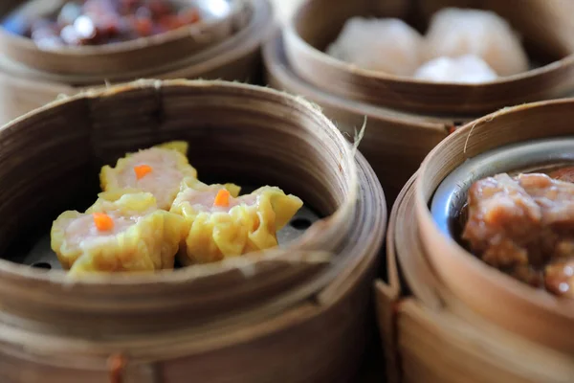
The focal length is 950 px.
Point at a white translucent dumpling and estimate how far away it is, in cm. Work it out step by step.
Position in the image: (476, 39)
Edge pixels: (430, 24), (527, 57)
Apparent span = sqrt((527 - 430)^2 + (57 - 24)^2) = 102 px
Real span ≈ 4.6 cm
Distance = focal length * real span / apparent span = 950 * 4.6 / 102 = 42.8 cm
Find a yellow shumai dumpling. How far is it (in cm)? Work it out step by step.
Position in the image: (230, 219)
Edge pixels: (187, 225), (302, 205)
Apparent span = sqrt((302 - 187)^2 + (225 - 205)^2) = 117 px
Real span ≈ 4.2 cm
Distance = focal length * real span / apparent span = 950 * 4.2 / 117 = 34.1 cm
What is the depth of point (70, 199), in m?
0.376
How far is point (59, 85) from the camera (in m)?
0.402
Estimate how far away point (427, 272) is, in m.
0.301
